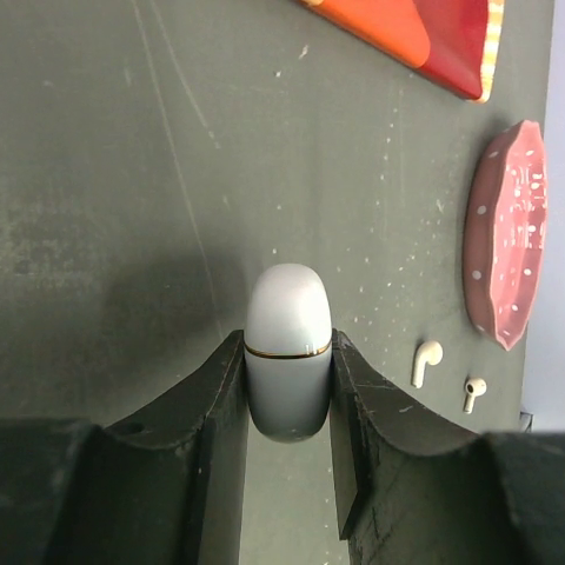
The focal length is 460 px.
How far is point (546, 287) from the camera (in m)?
0.611
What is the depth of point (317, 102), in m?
0.186
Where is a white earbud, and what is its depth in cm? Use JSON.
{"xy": [430, 350], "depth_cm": 29.2}
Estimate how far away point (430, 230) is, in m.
0.294
